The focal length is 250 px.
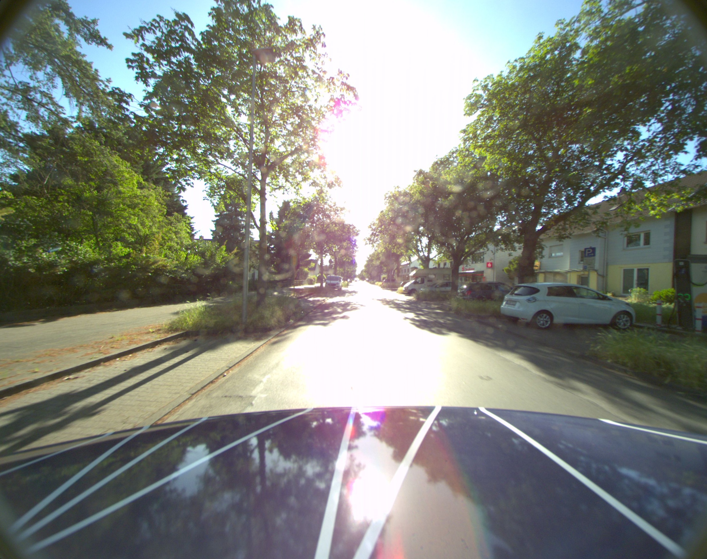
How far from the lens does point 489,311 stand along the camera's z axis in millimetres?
10725

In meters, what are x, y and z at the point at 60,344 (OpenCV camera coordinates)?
(-6.16, 1.30, 5.19)

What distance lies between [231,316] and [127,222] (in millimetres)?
6853

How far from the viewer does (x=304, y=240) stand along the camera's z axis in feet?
79.3

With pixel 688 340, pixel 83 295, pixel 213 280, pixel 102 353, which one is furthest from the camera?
pixel 213 280

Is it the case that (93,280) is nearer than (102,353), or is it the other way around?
(102,353)

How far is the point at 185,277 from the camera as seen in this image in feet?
41.7

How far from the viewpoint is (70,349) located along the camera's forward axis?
494 cm

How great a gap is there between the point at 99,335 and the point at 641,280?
3565 cm

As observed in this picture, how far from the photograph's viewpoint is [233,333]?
700cm

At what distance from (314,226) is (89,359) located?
22265 mm

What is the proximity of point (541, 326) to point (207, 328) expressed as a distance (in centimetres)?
1019

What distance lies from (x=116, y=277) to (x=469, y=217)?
50.4 feet

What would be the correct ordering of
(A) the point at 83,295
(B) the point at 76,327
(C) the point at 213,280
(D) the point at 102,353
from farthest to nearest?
(C) the point at 213,280 > (A) the point at 83,295 > (B) the point at 76,327 > (D) the point at 102,353

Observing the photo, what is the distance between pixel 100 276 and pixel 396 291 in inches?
1046

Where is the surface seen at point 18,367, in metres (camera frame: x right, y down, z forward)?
(-5.44, 1.38, 4.02)

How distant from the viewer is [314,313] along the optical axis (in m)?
12.5

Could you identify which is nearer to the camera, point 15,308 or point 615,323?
point 15,308

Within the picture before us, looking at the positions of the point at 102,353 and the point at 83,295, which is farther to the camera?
the point at 83,295

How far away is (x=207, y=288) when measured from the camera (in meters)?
14.9

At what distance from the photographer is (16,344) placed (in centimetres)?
517

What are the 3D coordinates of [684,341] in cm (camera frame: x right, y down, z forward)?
(959, 172, 722)

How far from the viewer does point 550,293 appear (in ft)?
27.4
